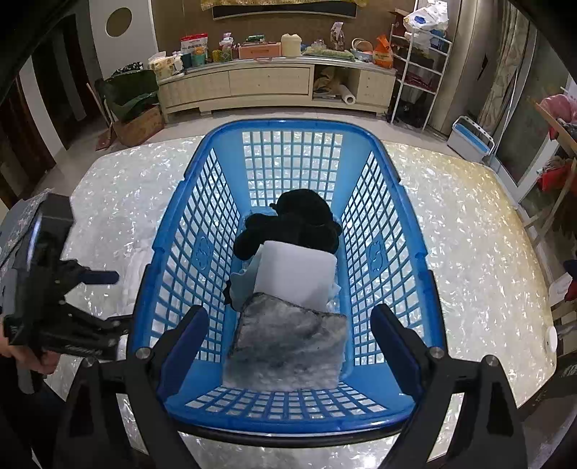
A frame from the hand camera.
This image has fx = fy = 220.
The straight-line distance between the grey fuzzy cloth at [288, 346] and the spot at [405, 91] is 74 in.
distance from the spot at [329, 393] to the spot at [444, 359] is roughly 5 in
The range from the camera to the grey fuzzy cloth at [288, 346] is 6 in.
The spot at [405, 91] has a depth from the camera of 48 in.
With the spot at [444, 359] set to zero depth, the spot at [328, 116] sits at 50 in.
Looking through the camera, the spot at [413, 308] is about 5 in away.
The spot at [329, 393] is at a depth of 6 in.
